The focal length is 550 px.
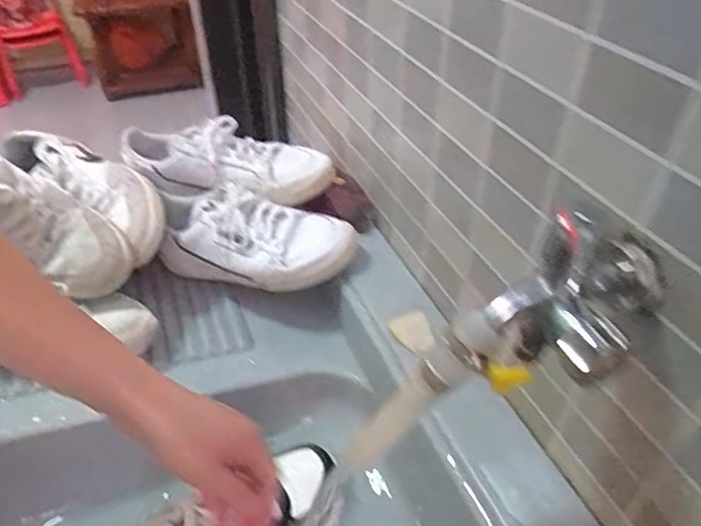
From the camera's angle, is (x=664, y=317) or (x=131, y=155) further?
(x=131, y=155)

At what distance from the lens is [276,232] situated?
2.031 ft

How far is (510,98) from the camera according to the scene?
1.258 feet

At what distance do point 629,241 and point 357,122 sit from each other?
405 millimetres

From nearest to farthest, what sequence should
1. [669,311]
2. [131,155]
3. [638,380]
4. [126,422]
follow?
[669,311] < [638,380] < [126,422] < [131,155]

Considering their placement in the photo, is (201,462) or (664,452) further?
(201,462)

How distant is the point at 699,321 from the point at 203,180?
1.764 feet

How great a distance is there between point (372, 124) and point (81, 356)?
39.4 cm

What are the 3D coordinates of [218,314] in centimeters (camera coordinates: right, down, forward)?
(-15.9, 6.2, 66.1)

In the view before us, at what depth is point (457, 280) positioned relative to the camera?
528 mm

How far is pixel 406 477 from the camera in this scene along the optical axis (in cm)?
56.3

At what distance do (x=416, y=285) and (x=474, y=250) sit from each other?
133 millimetres

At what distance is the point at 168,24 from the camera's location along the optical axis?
7.883ft

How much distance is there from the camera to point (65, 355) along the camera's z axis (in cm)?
36.4

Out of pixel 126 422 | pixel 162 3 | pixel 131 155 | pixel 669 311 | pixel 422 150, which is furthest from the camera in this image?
pixel 162 3

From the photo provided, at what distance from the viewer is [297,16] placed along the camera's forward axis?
0.760 m

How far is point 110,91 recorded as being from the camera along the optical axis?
255.8 cm

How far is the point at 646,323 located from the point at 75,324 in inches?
14.27

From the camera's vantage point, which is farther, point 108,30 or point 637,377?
point 108,30

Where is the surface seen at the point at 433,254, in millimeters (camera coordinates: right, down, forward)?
(85, -9, 561)

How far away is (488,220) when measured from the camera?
45.3 cm

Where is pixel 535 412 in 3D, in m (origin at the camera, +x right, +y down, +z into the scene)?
(0.157, 0.126, 0.464)

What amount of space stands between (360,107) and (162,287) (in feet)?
1.068
